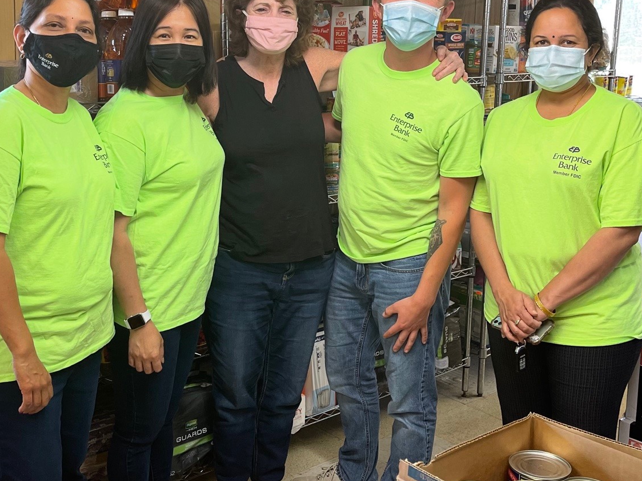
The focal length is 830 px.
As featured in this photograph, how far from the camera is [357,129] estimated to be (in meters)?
2.24

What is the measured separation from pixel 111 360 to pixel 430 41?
1.21 m

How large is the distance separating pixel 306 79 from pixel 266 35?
0.69 feet

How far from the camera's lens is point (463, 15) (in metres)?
4.25

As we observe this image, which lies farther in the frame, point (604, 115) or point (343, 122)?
point (343, 122)

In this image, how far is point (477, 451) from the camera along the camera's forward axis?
128 centimetres

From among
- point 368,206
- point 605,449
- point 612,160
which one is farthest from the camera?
point 368,206

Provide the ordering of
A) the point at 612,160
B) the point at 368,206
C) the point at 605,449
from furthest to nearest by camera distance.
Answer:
1. the point at 368,206
2. the point at 612,160
3. the point at 605,449

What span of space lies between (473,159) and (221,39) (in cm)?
104

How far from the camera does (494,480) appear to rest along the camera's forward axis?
1328 millimetres

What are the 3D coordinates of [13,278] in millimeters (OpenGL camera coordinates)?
(-618, -75, -1652)

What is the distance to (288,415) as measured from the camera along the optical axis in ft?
8.58

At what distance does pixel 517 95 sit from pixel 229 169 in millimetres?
2638

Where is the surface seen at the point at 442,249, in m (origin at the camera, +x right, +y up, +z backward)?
(0.33, -0.02, -2.26)

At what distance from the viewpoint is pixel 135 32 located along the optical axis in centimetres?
199

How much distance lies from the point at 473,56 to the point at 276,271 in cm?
177

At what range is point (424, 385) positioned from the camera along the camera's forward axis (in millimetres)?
2414

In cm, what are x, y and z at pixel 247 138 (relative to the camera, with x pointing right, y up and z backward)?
(-20, 27, -221)

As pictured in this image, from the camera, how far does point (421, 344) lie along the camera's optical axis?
2.38 meters

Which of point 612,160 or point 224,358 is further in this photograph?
point 224,358

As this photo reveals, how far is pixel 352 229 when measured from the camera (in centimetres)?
233

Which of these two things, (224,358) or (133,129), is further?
(224,358)

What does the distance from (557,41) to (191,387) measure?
1592mm
